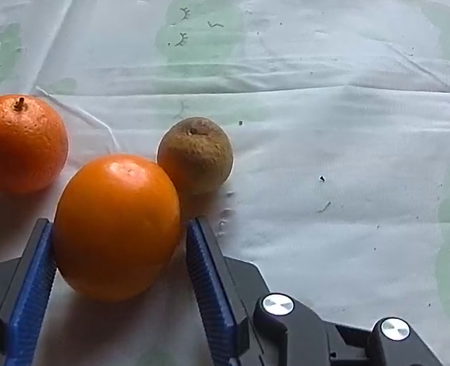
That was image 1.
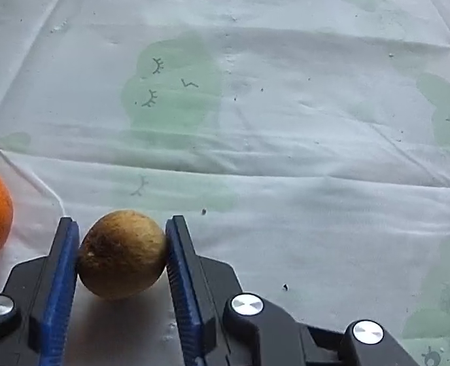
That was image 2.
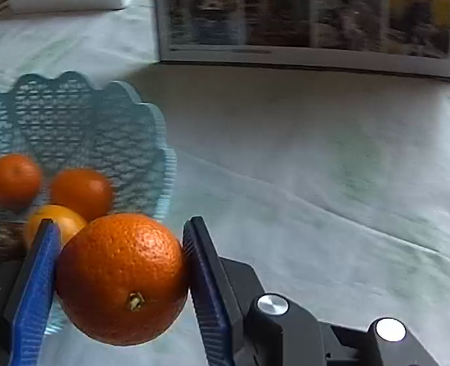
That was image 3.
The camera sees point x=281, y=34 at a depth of 335 millimeters.
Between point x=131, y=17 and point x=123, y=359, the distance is 384 millimeters.
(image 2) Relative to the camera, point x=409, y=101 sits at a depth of 184 millimeters.
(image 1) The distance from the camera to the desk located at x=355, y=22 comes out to 190 millimeters.
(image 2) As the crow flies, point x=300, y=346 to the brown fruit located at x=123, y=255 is 56 millimeters.
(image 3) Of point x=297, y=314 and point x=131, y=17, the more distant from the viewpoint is point x=131, y=17.
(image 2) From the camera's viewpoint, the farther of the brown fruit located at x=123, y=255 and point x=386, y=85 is point x=386, y=85.
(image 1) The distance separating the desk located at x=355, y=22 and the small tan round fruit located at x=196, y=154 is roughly 124 millimeters.
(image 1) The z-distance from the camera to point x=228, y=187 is 143 millimeters.
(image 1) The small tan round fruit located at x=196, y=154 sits 125 millimeters from the camera.
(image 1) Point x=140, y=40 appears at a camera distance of 190 millimeters.
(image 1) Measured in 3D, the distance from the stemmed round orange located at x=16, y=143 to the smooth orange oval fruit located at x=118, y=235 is 54 millimeters.
